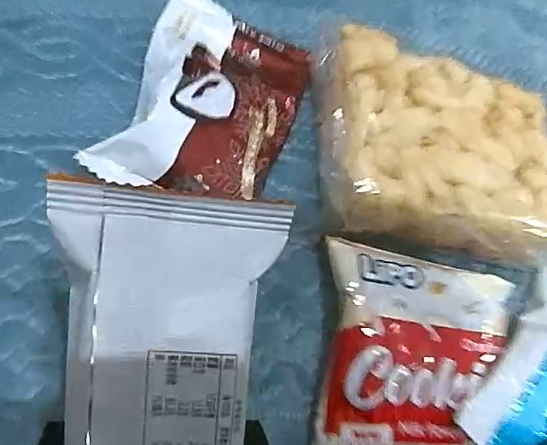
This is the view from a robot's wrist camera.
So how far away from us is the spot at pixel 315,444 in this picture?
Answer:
13.5 centimetres, roughly.
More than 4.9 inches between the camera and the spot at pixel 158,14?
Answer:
Yes.
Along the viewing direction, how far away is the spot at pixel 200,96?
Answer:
14.9 centimetres or so.
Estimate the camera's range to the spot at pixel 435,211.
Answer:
I'd say 14.3 centimetres.
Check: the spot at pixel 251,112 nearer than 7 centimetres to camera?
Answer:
No.
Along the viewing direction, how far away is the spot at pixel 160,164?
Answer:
Roughly 14.0 centimetres.
